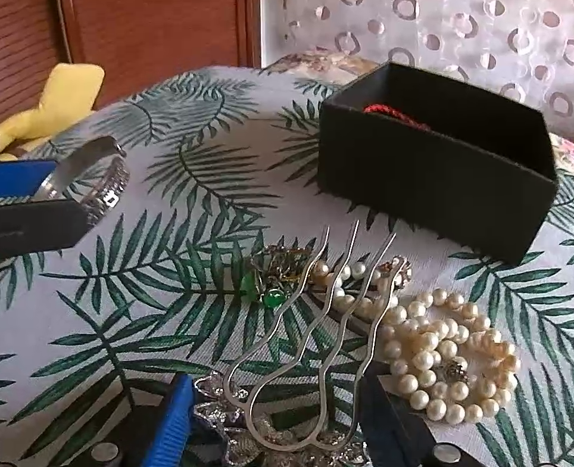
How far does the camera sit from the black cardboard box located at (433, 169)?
17.1cm

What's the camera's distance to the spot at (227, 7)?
112.9cm

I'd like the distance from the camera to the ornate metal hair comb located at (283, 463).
9.7cm

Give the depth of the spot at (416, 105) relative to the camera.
26.4cm

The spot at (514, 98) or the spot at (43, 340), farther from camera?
The spot at (514, 98)

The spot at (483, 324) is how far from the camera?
13.9cm

